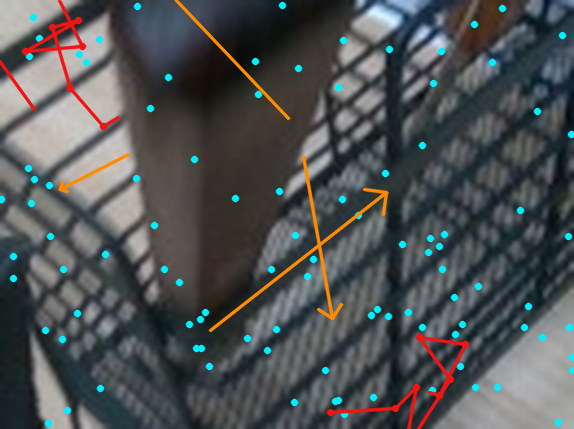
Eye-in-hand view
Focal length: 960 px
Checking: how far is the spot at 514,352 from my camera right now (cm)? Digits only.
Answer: 28.0
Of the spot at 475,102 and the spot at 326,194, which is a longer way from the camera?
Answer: spot at 326,194
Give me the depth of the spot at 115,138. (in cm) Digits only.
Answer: 35.6
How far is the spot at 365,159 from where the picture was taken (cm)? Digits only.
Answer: 33.0
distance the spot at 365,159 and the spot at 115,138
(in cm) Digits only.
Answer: 9.5
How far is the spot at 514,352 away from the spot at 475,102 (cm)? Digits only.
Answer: 13.6
